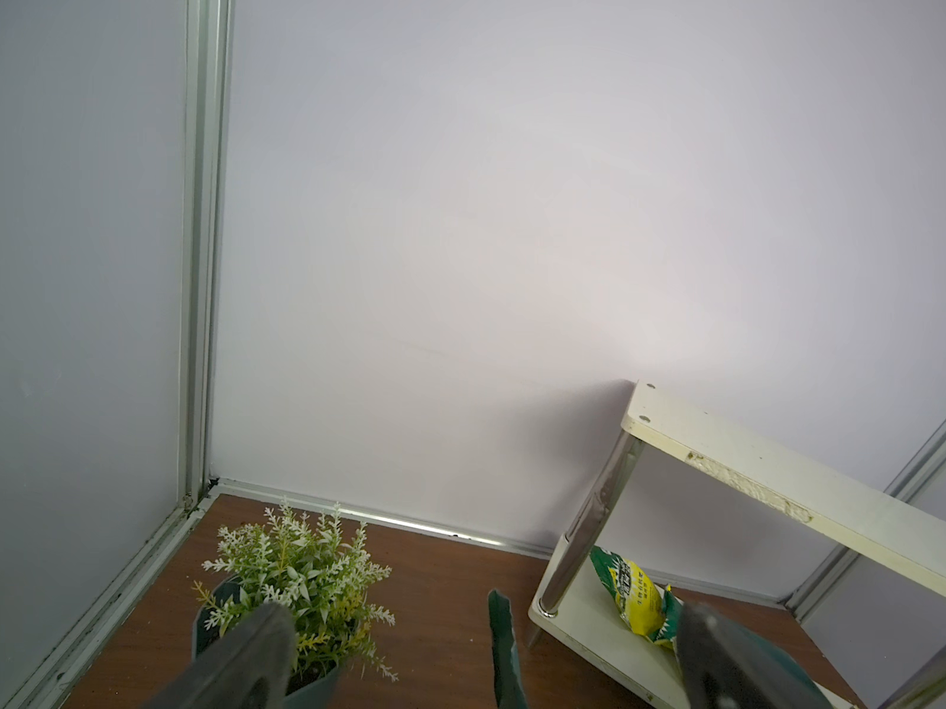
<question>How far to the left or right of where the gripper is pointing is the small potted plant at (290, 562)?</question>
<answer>15.9 cm to the left.</answer>
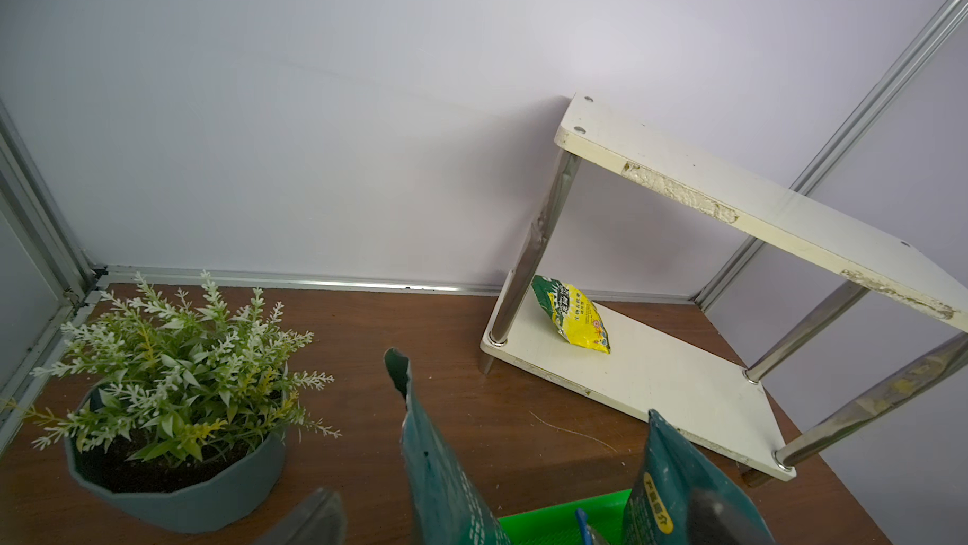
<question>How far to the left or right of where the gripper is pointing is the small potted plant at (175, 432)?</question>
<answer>21.3 cm to the left.</answer>
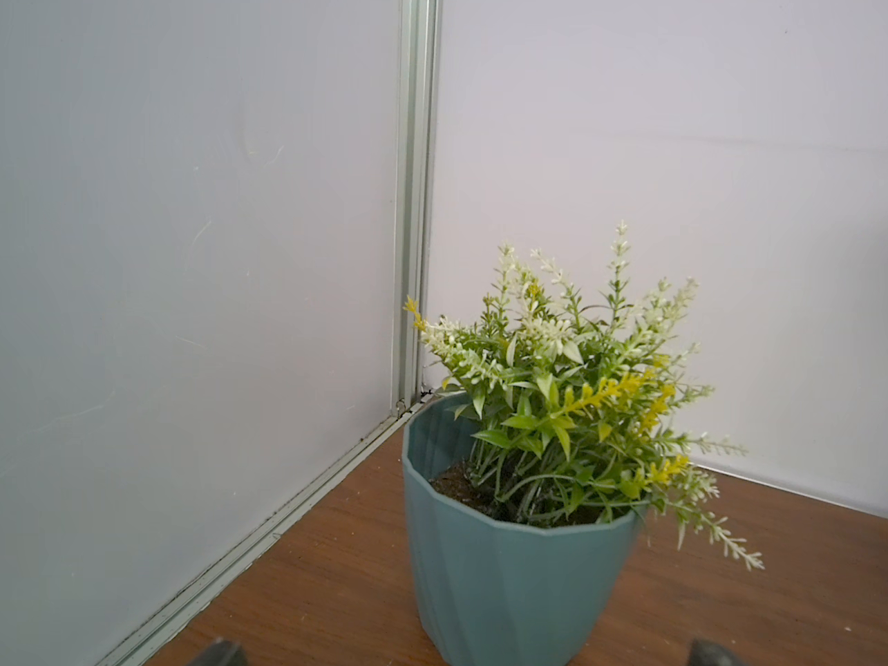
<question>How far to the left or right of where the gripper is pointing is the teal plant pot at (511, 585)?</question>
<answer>2.4 cm to the right.</answer>
